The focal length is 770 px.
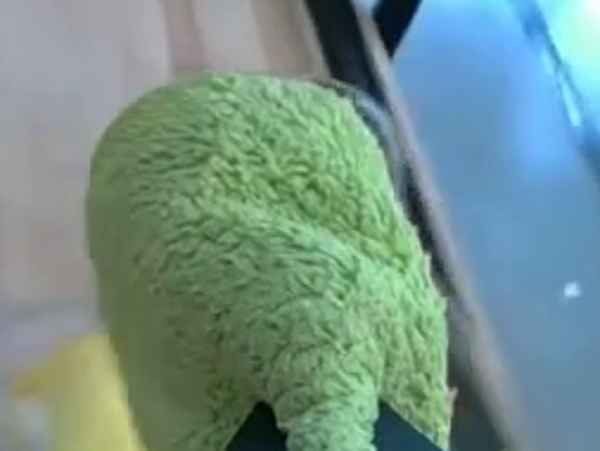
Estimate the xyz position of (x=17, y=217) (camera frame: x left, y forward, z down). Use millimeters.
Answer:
(124, 333, -4)

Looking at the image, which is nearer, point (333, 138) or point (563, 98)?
point (333, 138)

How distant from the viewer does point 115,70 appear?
1.347 ft

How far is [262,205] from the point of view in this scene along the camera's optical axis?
0.115 metres

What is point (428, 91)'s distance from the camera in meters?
1.862

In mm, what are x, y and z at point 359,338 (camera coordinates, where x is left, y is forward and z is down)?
(-8, 101, 15)

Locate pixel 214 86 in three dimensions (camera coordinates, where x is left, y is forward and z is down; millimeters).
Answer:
(14, 126, -22)

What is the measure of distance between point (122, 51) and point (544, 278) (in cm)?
137.3

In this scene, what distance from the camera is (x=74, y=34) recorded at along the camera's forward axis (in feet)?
1.366

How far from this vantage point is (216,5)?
474mm

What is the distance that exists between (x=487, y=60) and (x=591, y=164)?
365 mm

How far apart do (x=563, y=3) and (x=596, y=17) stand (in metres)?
0.099

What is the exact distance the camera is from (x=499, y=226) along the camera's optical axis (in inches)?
66.31

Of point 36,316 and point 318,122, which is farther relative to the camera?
point 36,316

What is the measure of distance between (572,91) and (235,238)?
2049mm

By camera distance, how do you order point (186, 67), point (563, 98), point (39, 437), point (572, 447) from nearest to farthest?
point (39, 437)
point (186, 67)
point (572, 447)
point (563, 98)

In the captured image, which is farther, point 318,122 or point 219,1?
point 219,1

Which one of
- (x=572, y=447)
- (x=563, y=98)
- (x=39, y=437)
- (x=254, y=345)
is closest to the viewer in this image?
(x=254, y=345)

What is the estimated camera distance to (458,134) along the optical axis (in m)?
1.812

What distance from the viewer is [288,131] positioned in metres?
0.123

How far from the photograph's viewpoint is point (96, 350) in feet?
0.931

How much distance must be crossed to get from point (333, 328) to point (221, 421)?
2.1 centimetres
